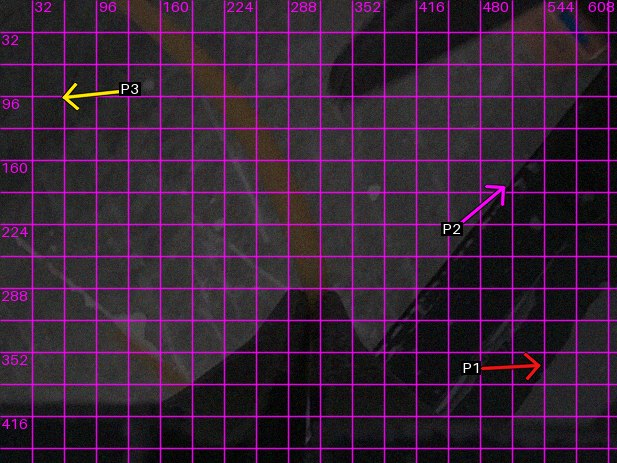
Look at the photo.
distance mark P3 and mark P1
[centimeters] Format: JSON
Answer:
{"value_cm": 37.0}
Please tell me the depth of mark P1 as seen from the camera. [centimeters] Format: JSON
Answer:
{"value_cm": 44.6}
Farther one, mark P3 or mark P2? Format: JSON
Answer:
{"value": "mark P2"}
